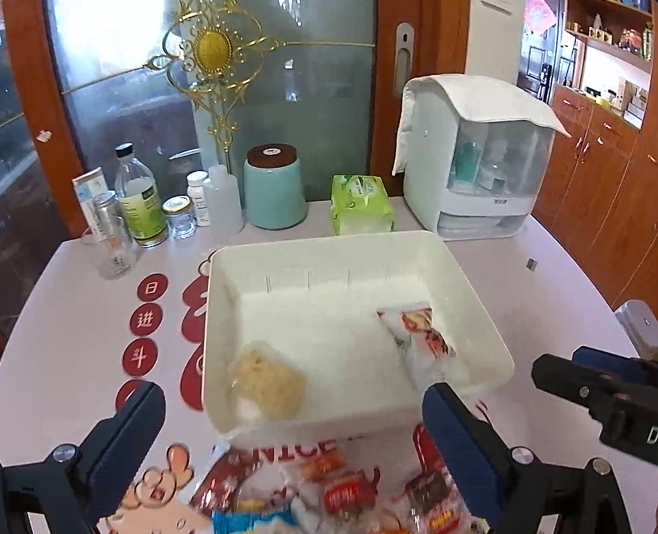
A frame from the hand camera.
- closer one? the point at (467, 459) / the red-labelled packet @ (345, 497)
A. the red-labelled packet @ (345, 497) B. the point at (467, 459)
- B.
- closer one? the point at (350, 177) / the point at (465, 385)
A. the point at (350, 177) B. the point at (465, 385)
- B.
- closer one? the point at (174, 77) / the point at (287, 469)
A. the point at (287, 469) B. the point at (174, 77)
- A.
